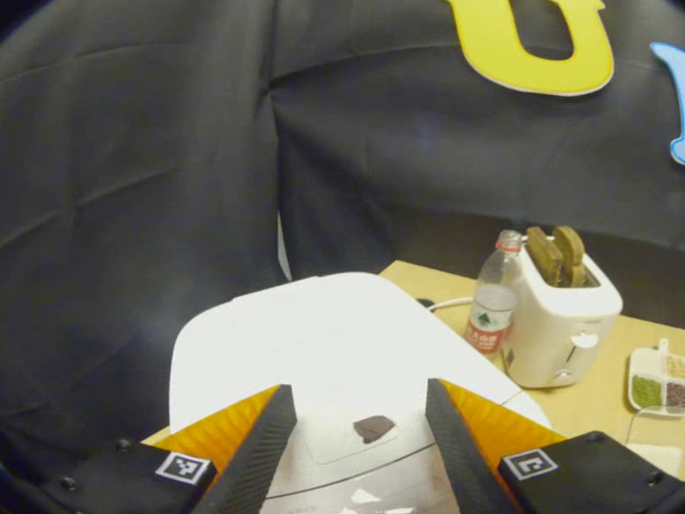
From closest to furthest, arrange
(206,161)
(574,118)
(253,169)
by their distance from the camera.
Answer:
(574,118)
(206,161)
(253,169)

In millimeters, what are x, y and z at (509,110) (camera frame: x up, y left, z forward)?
(281, -273, 393)

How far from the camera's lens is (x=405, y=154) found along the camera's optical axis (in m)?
0.547

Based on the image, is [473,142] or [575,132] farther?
[473,142]

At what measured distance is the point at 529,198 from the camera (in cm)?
44.6

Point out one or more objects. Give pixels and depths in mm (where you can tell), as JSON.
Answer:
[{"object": "small dark button", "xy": [374, 429]}, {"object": "white toaster", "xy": [558, 321], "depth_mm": 276}, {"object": "white rice cooker", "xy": [332, 340]}, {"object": "plastic bottle", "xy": [495, 298], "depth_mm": 354}]

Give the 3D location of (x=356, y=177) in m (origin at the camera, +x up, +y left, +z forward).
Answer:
(0.197, -0.030, 0.640)

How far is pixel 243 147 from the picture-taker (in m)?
0.585

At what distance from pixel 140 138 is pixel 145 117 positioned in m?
0.050

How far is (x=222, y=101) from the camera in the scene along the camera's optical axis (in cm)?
52.0

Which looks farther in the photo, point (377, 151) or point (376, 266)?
point (376, 266)

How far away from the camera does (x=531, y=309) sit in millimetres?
313

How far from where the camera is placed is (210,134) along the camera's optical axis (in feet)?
1.742

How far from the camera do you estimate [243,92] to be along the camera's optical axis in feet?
1.776

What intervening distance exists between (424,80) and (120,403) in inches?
39.39

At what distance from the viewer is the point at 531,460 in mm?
58

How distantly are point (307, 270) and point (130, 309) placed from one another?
1.546 ft

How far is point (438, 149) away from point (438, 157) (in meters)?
0.018
